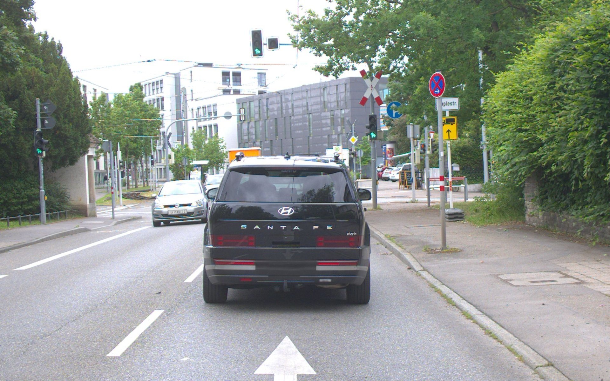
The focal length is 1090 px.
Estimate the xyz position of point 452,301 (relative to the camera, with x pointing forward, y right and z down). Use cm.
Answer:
(1301, 179, 136)

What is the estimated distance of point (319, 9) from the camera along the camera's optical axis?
118 feet

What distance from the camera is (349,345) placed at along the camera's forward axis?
31.9 feet

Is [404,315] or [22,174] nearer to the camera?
[404,315]

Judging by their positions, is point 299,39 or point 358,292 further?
point 299,39

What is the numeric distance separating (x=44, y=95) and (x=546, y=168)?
24.4 meters

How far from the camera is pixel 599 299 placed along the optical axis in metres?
12.1

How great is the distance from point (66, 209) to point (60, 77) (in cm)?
524

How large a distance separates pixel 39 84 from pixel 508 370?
34.4 m

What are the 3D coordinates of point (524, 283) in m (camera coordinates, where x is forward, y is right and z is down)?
(14.07, 2.87, 1.24)

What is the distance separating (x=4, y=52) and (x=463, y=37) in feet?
41.2

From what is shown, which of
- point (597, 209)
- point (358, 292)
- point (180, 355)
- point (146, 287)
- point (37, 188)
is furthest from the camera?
point (37, 188)

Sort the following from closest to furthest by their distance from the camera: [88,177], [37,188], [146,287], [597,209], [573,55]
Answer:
[146,287] < [573,55] < [597,209] < [37,188] < [88,177]

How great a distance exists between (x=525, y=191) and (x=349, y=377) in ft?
56.9

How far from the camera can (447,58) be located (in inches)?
1199

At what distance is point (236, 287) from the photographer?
36.6ft

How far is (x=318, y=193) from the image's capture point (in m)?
13.4

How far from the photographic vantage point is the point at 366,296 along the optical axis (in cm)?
1160

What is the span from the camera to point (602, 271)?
14850 millimetres

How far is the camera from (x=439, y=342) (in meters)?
9.90

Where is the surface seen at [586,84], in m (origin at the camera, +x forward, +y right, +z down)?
(16.45, 4.29, -1.53)

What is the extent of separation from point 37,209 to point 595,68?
97.0 feet

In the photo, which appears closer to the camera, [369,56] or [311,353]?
[311,353]
